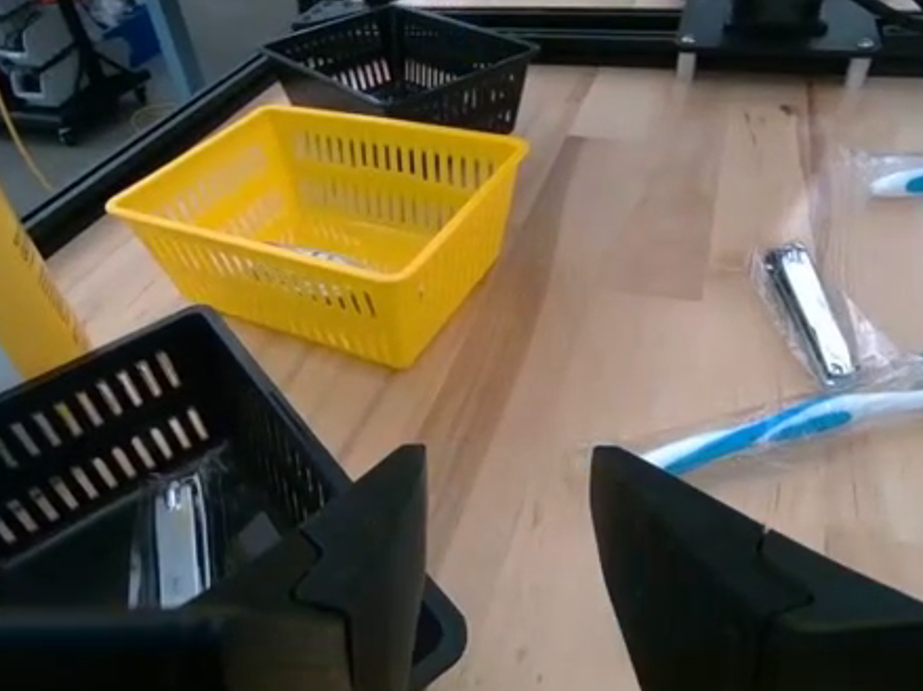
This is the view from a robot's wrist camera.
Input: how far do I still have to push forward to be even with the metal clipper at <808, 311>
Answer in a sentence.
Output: The forward distance from the fingertips along the tool axis to the metal clipper at <808, 311> is 0.168 metres.
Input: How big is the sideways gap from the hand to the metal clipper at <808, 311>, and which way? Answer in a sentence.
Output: Seen from the wrist camera, the metal clipper at <808, 311> is offset from the fingertips by 0.133 metres right.
